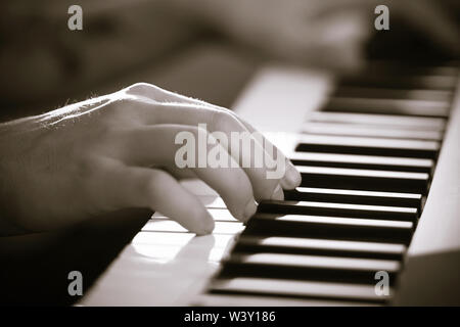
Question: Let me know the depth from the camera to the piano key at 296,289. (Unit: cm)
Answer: 56.1

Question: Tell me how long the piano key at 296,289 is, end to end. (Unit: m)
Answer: 0.090

